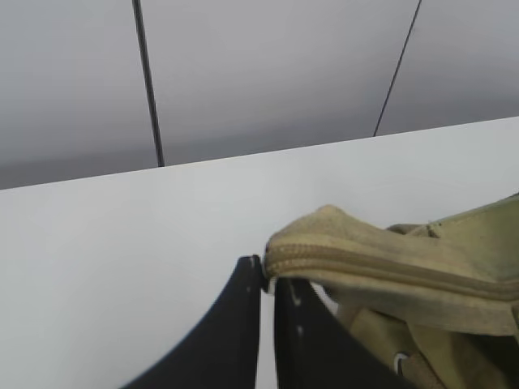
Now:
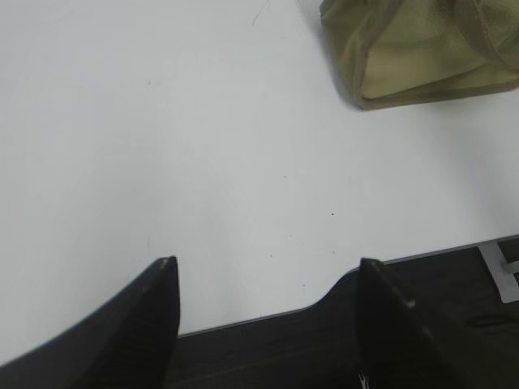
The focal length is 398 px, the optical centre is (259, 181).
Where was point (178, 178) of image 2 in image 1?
out of view
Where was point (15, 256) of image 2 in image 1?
out of view
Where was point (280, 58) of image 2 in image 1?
out of view
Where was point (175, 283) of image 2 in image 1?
on the gripper
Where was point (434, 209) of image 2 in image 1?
out of view
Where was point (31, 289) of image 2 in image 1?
out of view
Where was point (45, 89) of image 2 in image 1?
out of view
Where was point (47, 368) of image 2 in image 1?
on the gripper
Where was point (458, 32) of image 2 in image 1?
out of view
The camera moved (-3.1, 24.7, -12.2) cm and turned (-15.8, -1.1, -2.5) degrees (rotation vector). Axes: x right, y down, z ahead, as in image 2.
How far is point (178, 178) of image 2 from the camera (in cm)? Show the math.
In image 1: out of view, so can't triangulate
Depth by eye ≈ 36.4 cm
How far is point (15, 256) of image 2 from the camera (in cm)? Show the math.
In image 1: out of view, so can't triangulate
Depth by eye ≈ 32.2 cm
